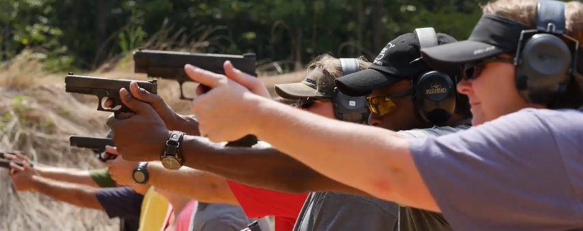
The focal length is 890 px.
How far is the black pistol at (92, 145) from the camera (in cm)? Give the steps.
Opposite edges: (69, 143), (114, 145)
Real span: about 31.1 cm
Span in pixels = sqrt((114 - 69)^2 + (145 - 143)^2) = 45 px
Depth = focal length * real span / span in pixels = 890 * 31.1 / 45 = 615.1 cm
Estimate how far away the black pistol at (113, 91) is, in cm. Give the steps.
Opposite edges: (65, 87), (157, 93)
Real span: about 34.3 cm
Span in pixels = sqrt((157 - 65)^2 + (93 - 87)^2) = 92 px
Depth = focal length * real span / span in pixels = 890 * 34.3 / 92 = 331.8 cm
